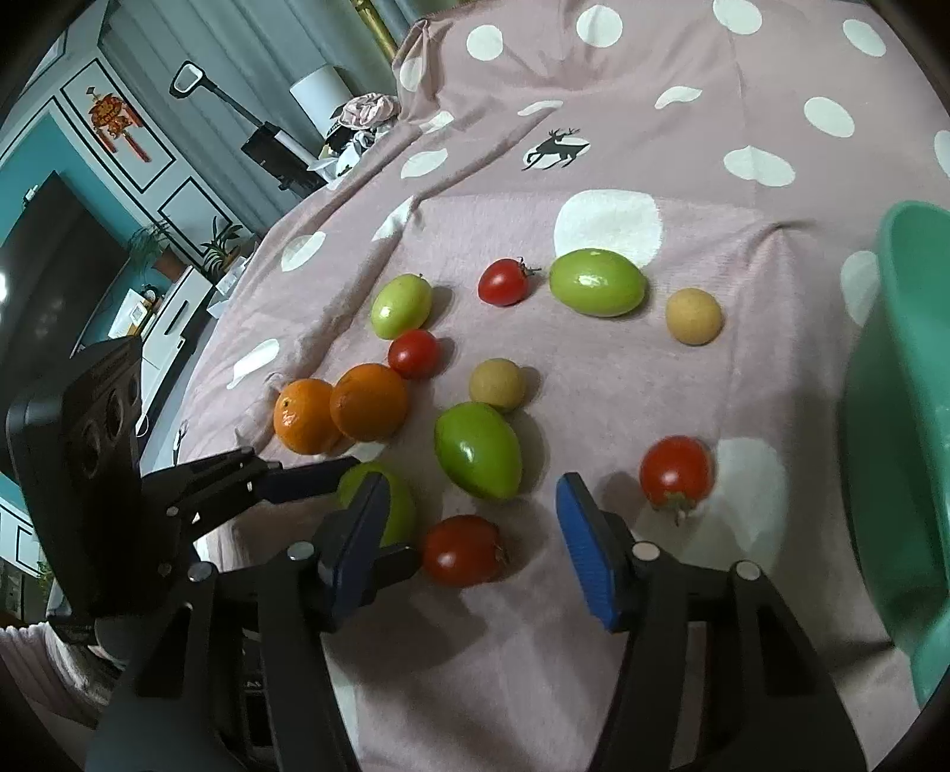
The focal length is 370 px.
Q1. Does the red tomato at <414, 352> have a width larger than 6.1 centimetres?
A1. no

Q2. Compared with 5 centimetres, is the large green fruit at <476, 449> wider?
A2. no

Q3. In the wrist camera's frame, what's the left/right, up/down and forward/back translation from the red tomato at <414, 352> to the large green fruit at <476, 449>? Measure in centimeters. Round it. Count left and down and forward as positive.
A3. (-3, 4, -6)

